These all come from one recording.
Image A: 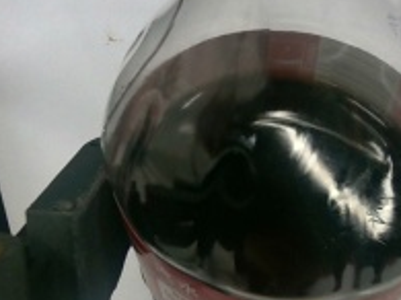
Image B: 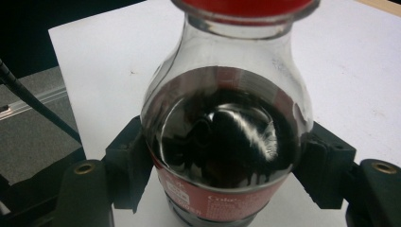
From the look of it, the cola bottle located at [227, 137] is 68 millimetres from the camera.
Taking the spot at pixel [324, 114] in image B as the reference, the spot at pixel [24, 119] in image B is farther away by 748 millimetres.
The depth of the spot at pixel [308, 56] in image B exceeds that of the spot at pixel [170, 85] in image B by 206 millimetres.
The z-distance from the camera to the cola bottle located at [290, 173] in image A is 69 millimetres.
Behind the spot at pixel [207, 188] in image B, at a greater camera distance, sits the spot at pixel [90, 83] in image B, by 196 millimetres.
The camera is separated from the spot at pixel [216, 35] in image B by 57 millimetres.
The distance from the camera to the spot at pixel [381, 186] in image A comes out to 69 millimetres.
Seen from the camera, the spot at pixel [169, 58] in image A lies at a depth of 75 millimetres.
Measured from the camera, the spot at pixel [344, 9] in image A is 61 millimetres away.
